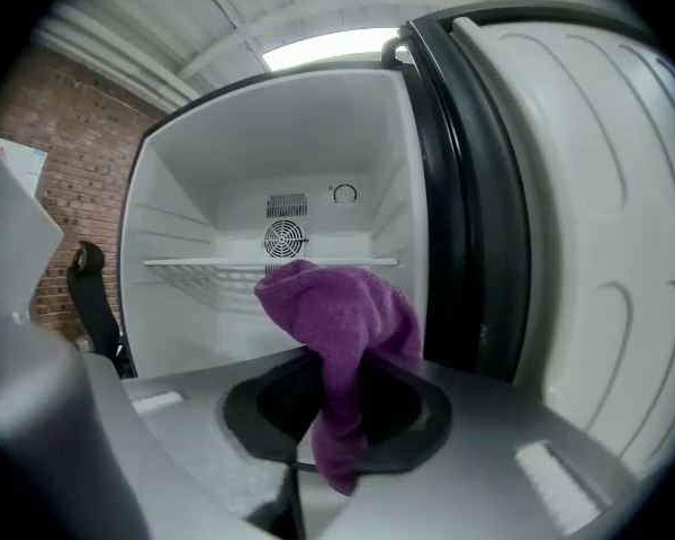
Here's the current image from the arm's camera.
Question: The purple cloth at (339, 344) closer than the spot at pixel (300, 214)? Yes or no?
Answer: Yes

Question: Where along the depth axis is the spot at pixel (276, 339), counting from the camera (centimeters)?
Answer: About 31.5cm

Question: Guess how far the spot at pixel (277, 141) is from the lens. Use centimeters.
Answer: About 21.0cm

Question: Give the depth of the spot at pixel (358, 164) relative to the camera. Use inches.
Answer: About 10.5in

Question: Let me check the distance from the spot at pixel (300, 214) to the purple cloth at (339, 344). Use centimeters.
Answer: About 26.0cm

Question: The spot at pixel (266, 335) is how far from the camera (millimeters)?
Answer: About 318mm

